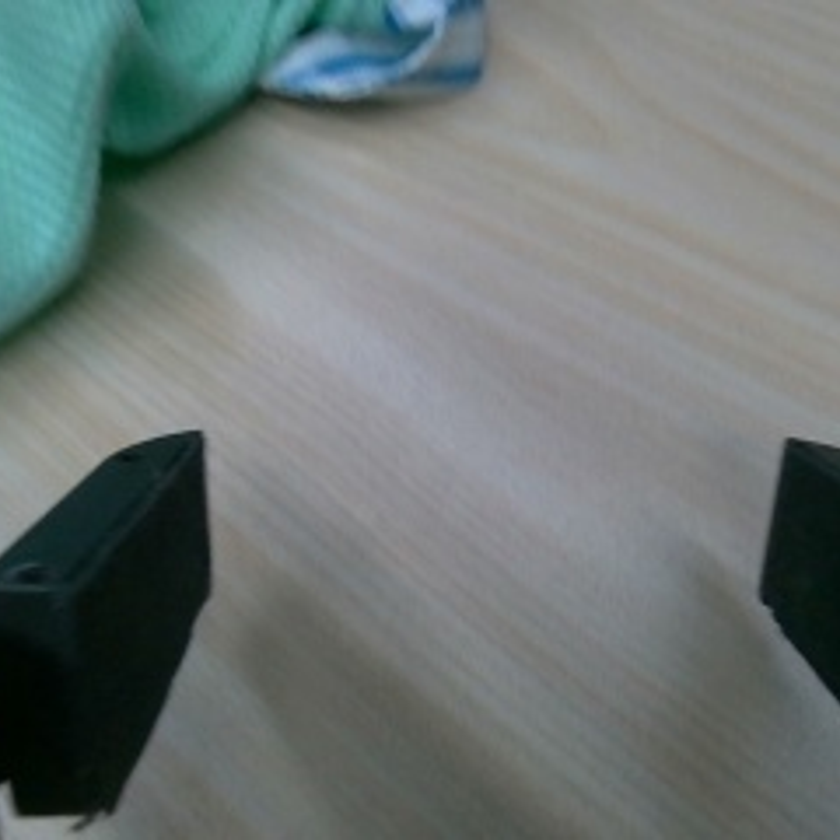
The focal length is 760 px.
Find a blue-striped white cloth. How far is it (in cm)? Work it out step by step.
Position in the image: (414, 61)
Opposite edges: (283, 56), (485, 43)
Apparent span = √((485 - 283)² + (56 - 43)²) = 202 px
Real span ≈ 4.3 cm
Depth = focal length · real span / apparent span = 760 · 4.3 / 202 = 16.2 cm
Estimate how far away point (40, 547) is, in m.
0.06
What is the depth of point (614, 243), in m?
0.14
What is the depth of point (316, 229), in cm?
14.4
